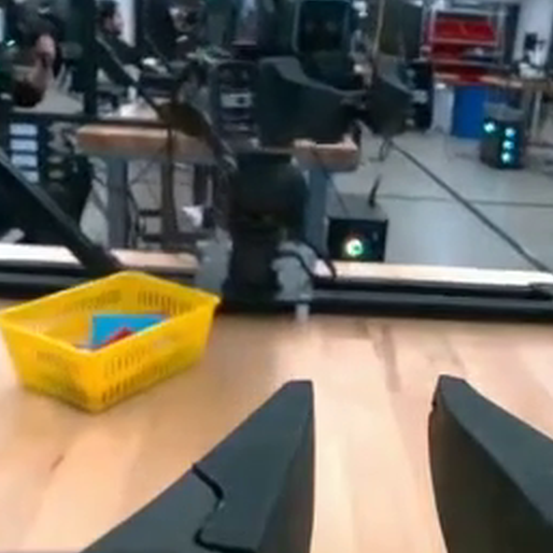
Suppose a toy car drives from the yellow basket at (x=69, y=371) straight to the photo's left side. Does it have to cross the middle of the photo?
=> no
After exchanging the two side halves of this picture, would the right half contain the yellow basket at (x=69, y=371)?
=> yes
